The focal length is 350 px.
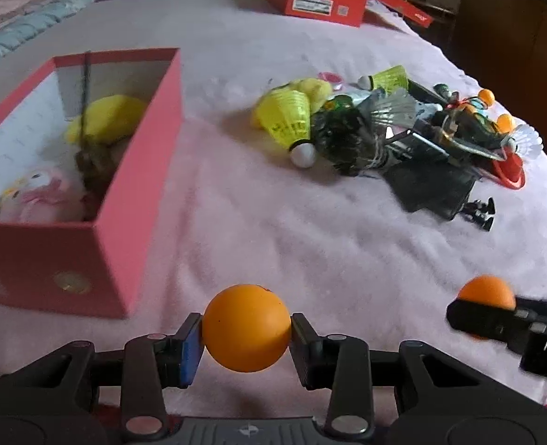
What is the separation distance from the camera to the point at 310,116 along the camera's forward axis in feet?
1.360

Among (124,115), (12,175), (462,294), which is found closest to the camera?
(462,294)

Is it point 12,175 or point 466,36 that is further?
point 466,36

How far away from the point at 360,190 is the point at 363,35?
71.8 centimetres

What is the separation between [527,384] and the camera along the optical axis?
0.215m

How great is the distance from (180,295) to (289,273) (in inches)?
3.39

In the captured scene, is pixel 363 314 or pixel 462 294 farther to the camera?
pixel 363 314

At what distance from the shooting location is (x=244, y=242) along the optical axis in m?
0.289

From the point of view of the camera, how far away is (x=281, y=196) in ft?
1.095

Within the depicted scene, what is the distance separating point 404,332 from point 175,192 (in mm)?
237

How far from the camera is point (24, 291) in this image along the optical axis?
7.71 inches

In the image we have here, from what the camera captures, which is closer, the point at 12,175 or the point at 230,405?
the point at 230,405

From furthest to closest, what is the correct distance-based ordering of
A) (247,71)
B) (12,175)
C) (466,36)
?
(466,36) > (247,71) > (12,175)

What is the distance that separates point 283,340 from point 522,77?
70.70 inches

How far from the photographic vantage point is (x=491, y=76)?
1.466m

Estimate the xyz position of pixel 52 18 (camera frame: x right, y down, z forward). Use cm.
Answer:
(-77.0, -74.5, 90.4)

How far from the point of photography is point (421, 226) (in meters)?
0.328

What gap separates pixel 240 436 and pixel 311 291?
21.1 centimetres

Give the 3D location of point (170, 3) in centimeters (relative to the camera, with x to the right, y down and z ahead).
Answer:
(-33.3, -74.6, 97.7)

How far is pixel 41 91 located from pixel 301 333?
0.401 metres

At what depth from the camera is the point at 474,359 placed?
23.0 centimetres

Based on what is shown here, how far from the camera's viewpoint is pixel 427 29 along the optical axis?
5.032 ft

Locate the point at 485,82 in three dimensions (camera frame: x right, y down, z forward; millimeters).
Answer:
(1152, -759, 1514)
